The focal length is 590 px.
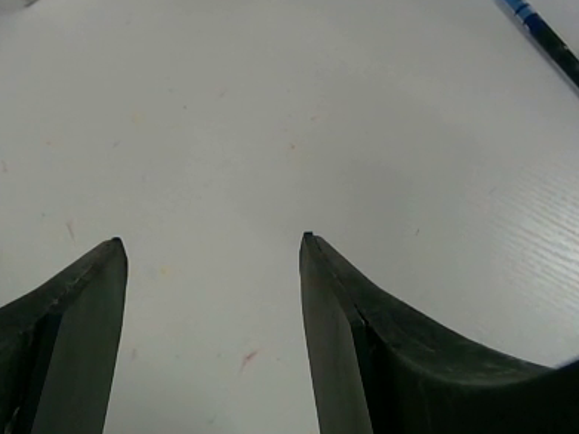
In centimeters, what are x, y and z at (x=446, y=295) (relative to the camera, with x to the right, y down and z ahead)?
(8.0, 4.0, 31.2)

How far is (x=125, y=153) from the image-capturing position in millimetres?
385

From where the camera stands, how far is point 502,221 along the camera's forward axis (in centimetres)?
31.5

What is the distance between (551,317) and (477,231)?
2.09 inches

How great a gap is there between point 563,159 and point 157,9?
28.3 centimetres

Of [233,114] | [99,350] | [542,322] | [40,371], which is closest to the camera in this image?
[40,371]

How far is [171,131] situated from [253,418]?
0.606 ft

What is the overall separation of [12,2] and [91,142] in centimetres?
16.6

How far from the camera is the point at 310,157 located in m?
0.351

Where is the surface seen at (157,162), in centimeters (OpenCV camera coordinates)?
(-8.7, -3.6, 37.7)

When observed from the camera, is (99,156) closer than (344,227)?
No

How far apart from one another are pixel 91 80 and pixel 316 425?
27.7cm

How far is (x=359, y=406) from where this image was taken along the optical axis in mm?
82

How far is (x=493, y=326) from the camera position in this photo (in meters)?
0.303

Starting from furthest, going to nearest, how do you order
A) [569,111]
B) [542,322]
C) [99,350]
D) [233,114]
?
[233,114]
[569,111]
[542,322]
[99,350]

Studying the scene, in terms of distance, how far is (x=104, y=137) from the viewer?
0.393 metres

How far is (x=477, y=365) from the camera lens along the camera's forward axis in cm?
7.3

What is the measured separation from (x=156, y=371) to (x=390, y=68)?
0.225 meters

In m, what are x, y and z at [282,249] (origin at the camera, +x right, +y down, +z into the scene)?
(-0.005, 0.018, 0.340)

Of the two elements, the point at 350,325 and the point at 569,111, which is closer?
the point at 350,325

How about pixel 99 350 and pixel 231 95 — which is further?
pixel 231 95

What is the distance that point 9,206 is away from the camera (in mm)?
398

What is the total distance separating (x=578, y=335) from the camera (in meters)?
0.293
